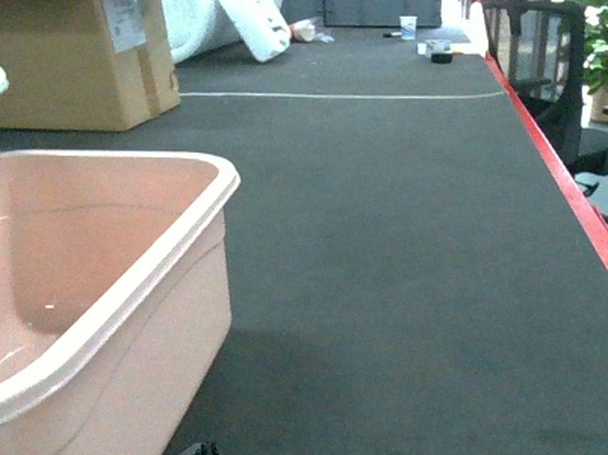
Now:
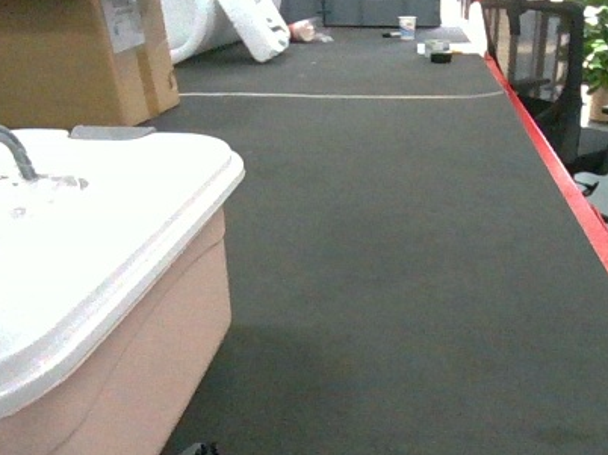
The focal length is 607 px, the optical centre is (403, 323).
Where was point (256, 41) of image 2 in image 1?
[257, 41]
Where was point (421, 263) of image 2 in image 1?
[422, 264]
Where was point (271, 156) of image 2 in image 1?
[272, 156]
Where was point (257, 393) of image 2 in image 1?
[259, 394]
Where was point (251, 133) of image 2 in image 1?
[253, 133]
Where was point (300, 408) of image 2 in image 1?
[301, 409]
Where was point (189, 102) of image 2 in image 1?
[191, 102]
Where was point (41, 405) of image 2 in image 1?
[43, 406]
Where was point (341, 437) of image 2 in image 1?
[342, 438]
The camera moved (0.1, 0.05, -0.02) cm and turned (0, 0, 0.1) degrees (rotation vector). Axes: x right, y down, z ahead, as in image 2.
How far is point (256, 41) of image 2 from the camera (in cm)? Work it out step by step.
In image 1: (257, 41)
Lens distortion: small
Corrected for the turn = (257, 41) rotated by (0, 0, -0.1) degrees = (257, 41)
Parallax in x = 257 - 256 = 1 px, too small to triangulate
Estimated depth ~ 180.3 cm
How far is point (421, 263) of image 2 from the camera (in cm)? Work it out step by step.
In image 1: (422, 264)
Lens distortion: small
Corrected for the turn = (422, 264) rotated by (0, 0, -0.1) degrees = (422, 264)
Parallax in x = 422 - 421 = 1 px, too small to triangulate
Estimated depth ~ 66.4 cm
